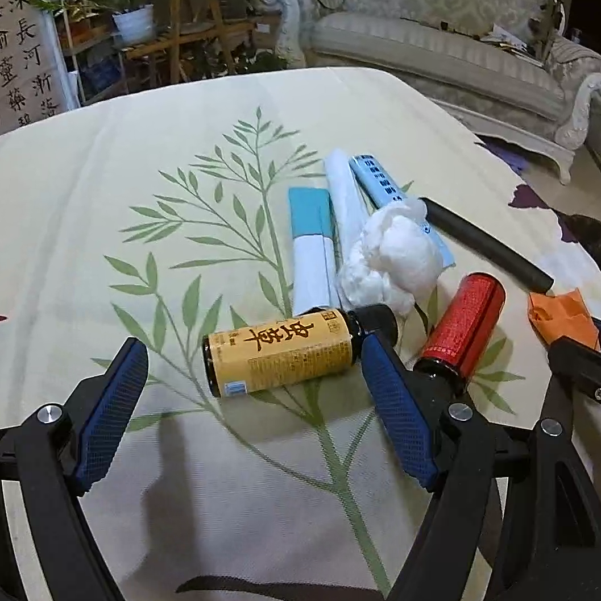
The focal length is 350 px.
The yellow-labelled bottle located at (281, 355) — how wide is it in reality? Answer: 2.2 cm.
Any idea how far the white tissue wad located at (392, 258) is from the yellow-labelled bottle located at (281, 355)? Answer: 5.6 cm.
Which one is less deep in the scene, the black tube located at (488, 241) or the yellow-labelled bottle located at (281, 355)? Answer: The yellow-labelled bottle.
depth from camera for the red bottle located at (465, 326) Answer: 11.3 cm.
